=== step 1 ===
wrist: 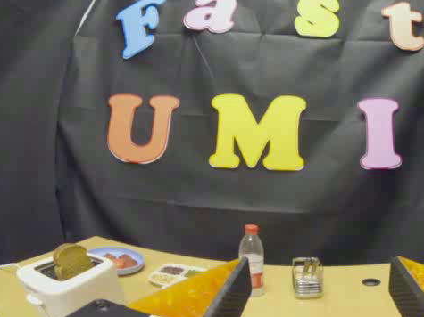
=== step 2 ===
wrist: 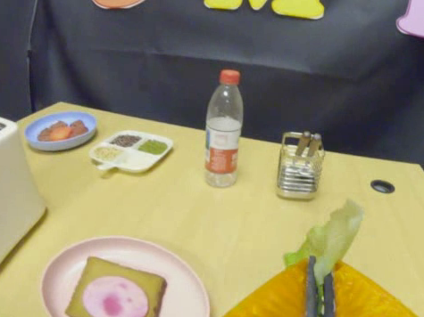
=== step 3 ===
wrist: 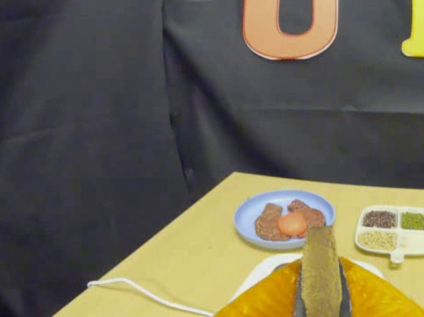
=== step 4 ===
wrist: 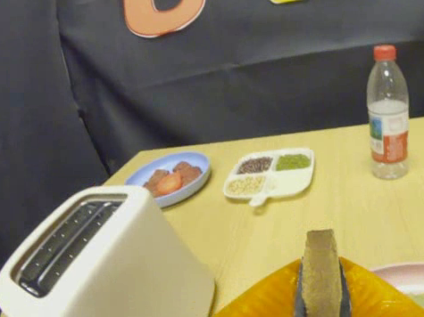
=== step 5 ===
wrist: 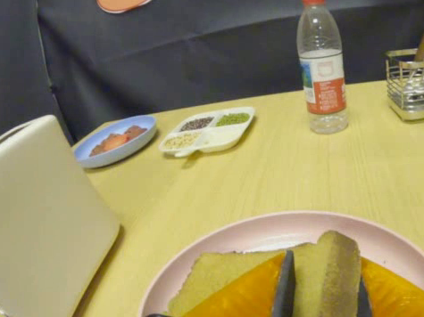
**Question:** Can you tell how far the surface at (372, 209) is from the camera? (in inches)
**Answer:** ~9.4 in

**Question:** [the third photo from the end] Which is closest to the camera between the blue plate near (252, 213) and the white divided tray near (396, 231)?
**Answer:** The white divided tray

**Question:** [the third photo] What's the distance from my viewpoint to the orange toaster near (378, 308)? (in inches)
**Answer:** ~3.2 in

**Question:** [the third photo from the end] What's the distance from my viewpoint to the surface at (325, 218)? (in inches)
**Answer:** ~20.3 in

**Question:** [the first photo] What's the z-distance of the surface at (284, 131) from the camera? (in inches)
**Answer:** ~40.7 in

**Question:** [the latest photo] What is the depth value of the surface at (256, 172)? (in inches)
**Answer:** ~14.6 in

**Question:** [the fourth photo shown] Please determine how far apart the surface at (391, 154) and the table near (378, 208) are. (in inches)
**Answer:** ~4.0 in

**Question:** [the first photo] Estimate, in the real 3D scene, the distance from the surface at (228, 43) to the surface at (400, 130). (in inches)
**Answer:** ~31.6 in

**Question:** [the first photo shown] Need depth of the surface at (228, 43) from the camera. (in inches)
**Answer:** ~43.4 in

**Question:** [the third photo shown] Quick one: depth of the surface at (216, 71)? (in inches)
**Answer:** ~32.0 in

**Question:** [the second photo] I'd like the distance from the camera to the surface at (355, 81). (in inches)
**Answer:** ~28.1 in

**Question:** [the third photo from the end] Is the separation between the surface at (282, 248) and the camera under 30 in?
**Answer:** Yes

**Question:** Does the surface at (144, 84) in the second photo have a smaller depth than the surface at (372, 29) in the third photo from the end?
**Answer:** No

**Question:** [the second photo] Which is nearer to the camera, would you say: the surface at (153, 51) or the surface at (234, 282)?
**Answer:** The surface at (234, 282)

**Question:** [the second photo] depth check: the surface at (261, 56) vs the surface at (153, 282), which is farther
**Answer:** The surface at (261, 56)

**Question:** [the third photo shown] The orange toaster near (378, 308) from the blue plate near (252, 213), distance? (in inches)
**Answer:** ~20.3 in

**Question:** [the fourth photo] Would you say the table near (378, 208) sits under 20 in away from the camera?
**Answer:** Yes

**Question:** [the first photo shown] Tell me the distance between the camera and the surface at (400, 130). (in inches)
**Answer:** ~35.3 in

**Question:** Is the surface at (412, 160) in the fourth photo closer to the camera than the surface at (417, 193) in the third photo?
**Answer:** Yes

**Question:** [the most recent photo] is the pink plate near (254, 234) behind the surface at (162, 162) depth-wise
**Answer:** No

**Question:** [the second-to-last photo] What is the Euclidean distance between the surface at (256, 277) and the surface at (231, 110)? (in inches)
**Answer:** ~23.0 in

